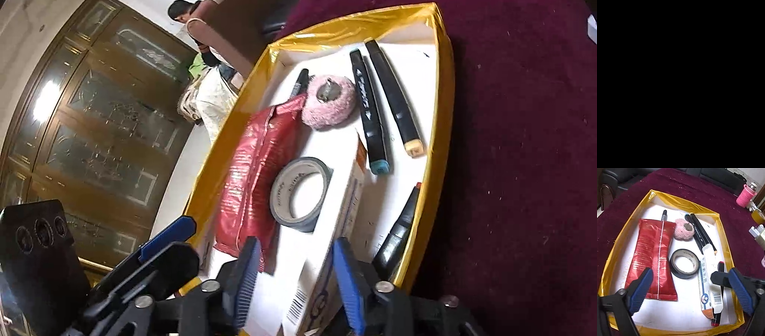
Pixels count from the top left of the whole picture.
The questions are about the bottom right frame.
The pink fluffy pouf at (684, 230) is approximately 4.8 cm in width.
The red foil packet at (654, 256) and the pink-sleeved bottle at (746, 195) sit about 66.6 cm from each other.
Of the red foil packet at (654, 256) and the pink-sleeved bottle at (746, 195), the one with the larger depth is the pink-sleeved bottle.
